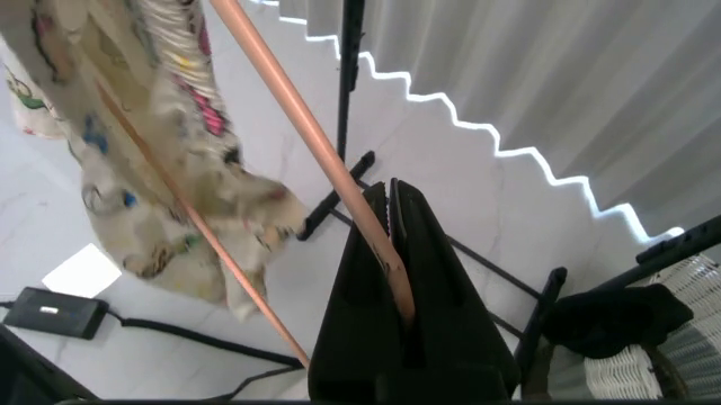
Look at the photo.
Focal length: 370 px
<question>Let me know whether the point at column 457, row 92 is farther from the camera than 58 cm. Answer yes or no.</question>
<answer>yes</answer>
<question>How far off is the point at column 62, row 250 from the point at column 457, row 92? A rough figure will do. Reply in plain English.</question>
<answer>141 cm</answer>
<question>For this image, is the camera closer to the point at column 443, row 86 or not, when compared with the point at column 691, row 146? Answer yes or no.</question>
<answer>no</answer>
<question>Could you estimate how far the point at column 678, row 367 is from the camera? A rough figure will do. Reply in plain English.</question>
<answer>The camera is 83 cm from the point at column 678, row 367.</answer>
